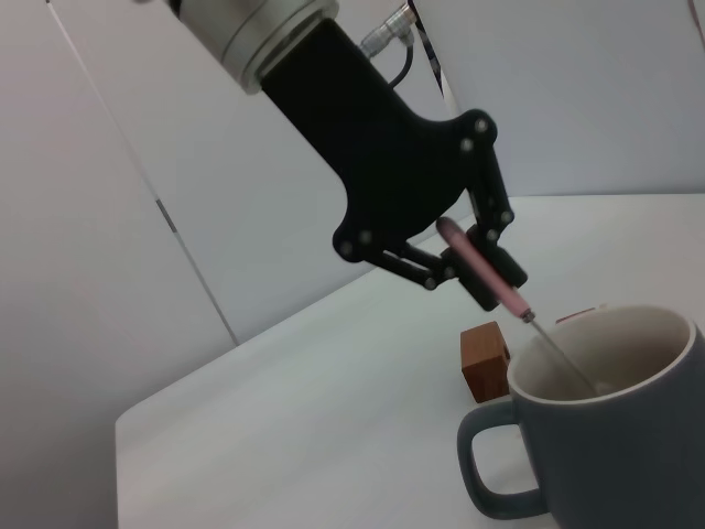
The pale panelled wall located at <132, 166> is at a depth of 81.4 cm.
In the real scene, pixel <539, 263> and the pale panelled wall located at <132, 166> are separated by 49.2 cm, point to point.
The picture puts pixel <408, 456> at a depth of 45.1 cm.
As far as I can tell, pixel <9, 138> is 76.4 cm from the camera.
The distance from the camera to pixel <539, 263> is 67.1 cm.
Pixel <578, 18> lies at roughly 67.9 cm from the camera.
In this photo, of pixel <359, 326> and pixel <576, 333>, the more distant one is pixel <359, 326>.
